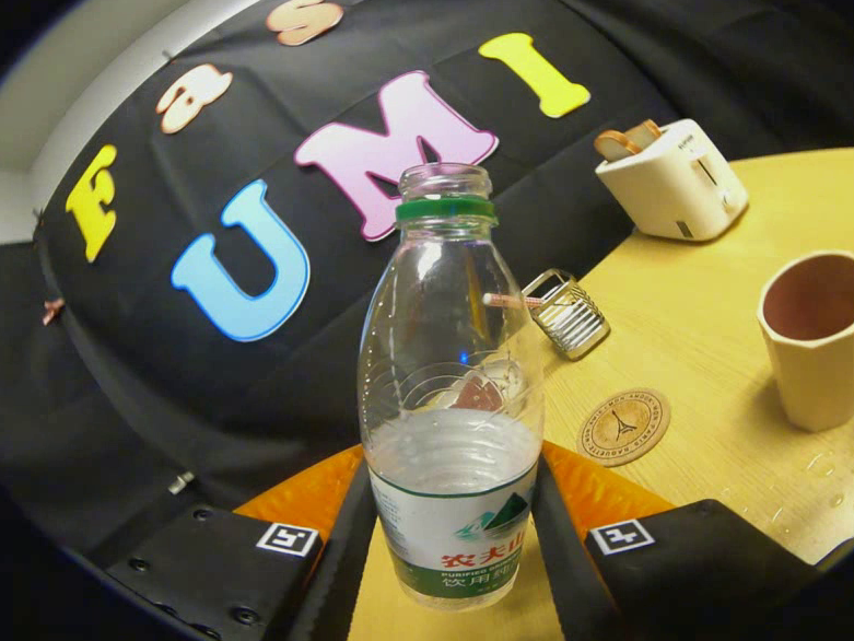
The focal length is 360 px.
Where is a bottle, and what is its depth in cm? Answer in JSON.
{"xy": [453, 341], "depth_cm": 9.5}
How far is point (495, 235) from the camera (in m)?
0.672
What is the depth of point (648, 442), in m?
0.249
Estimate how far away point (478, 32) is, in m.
0.636
